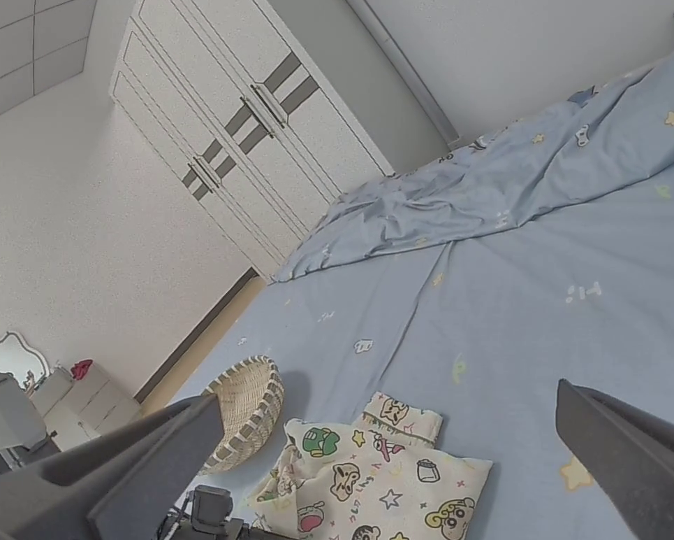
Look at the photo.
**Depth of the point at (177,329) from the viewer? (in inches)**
It's about 144.0 in away.

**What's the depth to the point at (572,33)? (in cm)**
Roughly 108.1 cm from the viewpoint.

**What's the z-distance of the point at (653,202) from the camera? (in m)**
The depth is 0.420 m.

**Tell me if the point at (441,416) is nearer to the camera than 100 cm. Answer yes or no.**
yes

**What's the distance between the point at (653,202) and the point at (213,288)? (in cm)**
396.4 cm or so.

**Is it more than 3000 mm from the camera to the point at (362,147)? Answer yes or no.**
no

